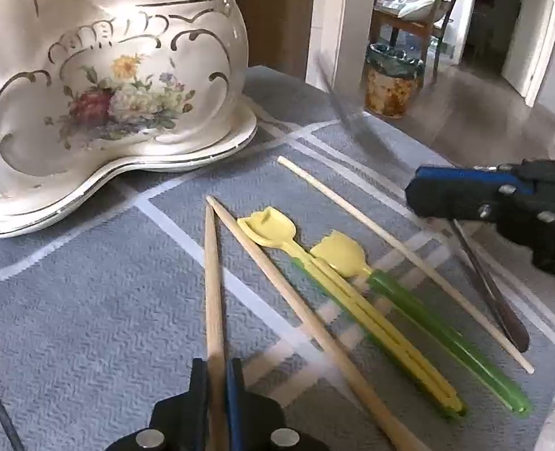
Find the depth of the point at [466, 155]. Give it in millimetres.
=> 1484 mm
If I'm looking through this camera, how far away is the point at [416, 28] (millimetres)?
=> 1750 mm
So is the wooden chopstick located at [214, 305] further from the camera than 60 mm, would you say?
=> Yes
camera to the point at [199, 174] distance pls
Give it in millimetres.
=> 206 mm
